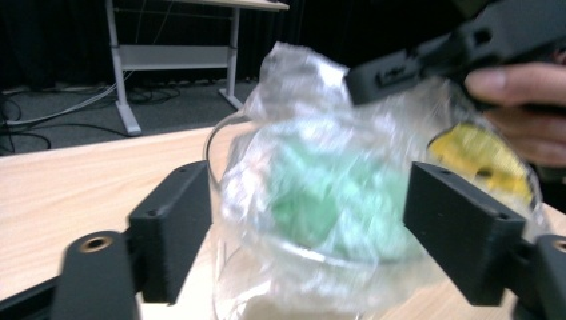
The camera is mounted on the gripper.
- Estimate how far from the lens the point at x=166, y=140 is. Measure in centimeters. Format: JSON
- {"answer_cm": 46.0}
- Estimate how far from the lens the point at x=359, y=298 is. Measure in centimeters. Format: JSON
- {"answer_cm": 14.0}
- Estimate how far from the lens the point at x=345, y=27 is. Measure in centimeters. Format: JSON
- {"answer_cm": 151.3}
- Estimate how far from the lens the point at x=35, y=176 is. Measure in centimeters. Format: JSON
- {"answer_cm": 34.9}
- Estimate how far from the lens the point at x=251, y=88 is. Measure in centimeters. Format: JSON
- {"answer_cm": 258.9}
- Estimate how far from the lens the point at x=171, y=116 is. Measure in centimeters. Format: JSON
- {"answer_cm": 189.6}
